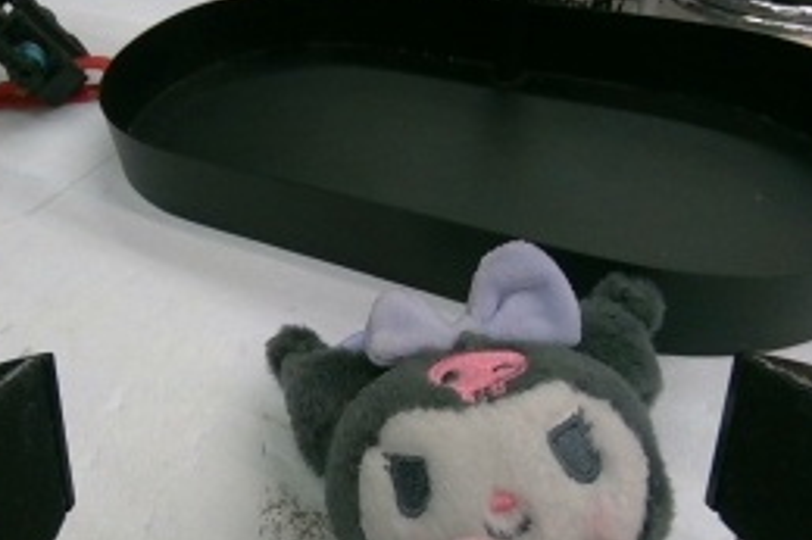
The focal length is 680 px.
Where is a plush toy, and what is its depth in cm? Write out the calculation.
Location: (473, 435)
Edge pixels: (325, 500), (665, 480)
Size in pixels = sqrt((665 - 325)^2 + (500 - 480)^2) = 341 px
Physical size ≈ 6.0 cm
Distance from the camera = focal length * physical size / size in pixels = 680 * 6.0 / 341 = 12.0 cm
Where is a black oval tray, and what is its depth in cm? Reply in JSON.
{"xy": [385, 126], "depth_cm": 28.5}
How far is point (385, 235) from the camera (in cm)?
20.8
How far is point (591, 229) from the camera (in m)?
0.23
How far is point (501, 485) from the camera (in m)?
0.11
